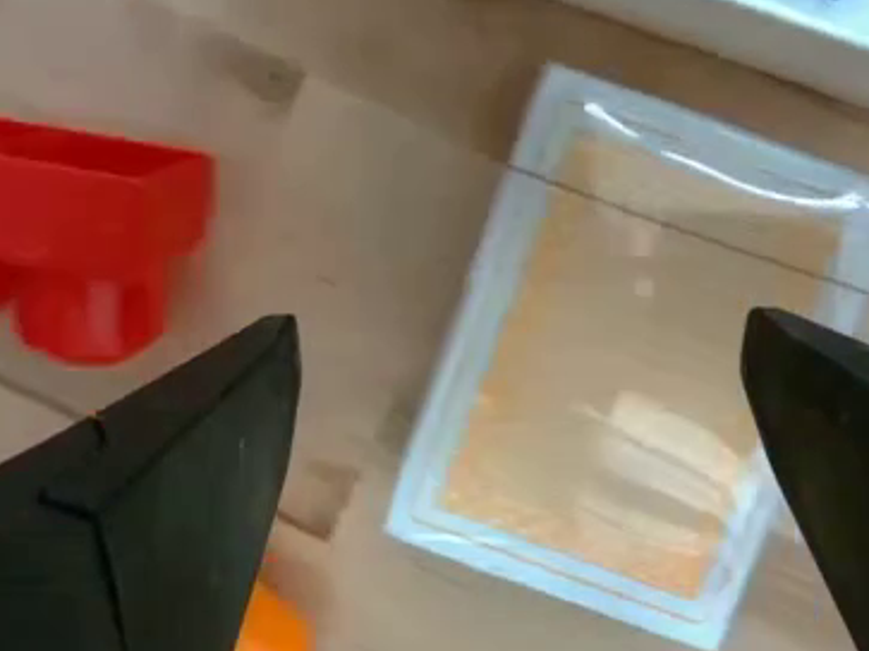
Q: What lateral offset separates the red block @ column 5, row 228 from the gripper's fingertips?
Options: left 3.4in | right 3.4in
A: left 3.4in
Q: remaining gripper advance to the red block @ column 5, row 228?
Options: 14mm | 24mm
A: 24mm
